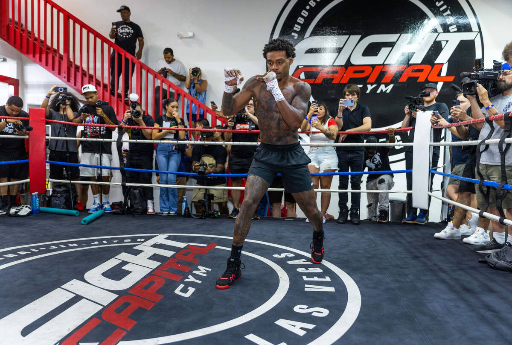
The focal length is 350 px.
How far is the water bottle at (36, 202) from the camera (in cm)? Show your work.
Opposite edges: (36, 192), (36, 213)
Real size: about 22.3 cm
Size in the image = 213 - 192 = 21 px
Distance from the camera = focal length * real size / size in the image = 350 * 22.3 / 21 = 371.7 cm
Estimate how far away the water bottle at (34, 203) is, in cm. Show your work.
Opposite edges: (34, 192), (34, 214)
Real size: about 21.9 cm
Size in the image = 214 - 192 = 22 px
Distance from the camera = focal length * real size / size in the image = 350 * 21.9 / 22 = 348.4 cm
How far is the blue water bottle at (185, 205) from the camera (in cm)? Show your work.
Opposite edges: (184, 195), (184, 215)
Real size: about 21.0 cm
Size in the image = 215 - 195 = 20 px
Distance from the camera = focal length * real size / size in the image = 350 * 21.0 / 20 = 367.5 cm
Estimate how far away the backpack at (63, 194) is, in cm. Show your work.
Opposite edges: (48, 196), (76, 196)
Real size: about 31.1 cm
Size in the image = 76 - 48 = 28 px
Distance from the camera = focal length * real size / size in the image = 350 * 31.1 / 28 = 388.8 cm
